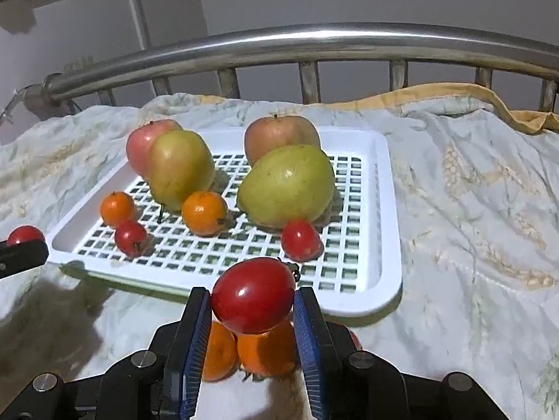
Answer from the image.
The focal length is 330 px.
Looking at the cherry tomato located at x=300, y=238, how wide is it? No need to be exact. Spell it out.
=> Twenty-nine millimetres
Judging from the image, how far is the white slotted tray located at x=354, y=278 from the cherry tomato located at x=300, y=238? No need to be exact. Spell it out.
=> Fifty-one millimetres
